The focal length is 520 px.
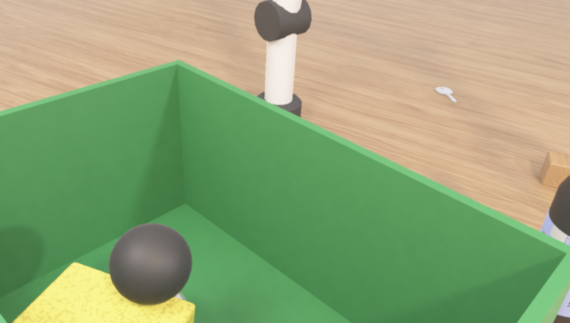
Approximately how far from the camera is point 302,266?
18.91 inches

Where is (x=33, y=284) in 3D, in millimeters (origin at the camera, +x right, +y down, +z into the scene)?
(-229, 112, 476)

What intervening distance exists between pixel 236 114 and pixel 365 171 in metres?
0.140

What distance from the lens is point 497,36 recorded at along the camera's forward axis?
1.182 meters

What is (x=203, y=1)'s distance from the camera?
4.194ft

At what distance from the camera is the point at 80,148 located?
18.08 inches

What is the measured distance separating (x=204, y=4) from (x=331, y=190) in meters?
0.963

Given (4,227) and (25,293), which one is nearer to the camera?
(4,227)

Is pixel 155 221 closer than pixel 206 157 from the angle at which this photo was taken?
No

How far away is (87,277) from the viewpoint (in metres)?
0.385

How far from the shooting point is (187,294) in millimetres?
477

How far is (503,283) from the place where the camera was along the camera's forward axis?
33.6cm

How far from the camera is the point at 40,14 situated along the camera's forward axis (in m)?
1.127

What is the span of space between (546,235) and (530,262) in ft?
0.064

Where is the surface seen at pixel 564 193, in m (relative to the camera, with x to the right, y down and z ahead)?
(0.215, 0.025, 0.402)

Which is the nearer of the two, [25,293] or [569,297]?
[569,297]

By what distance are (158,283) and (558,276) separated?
240 mm
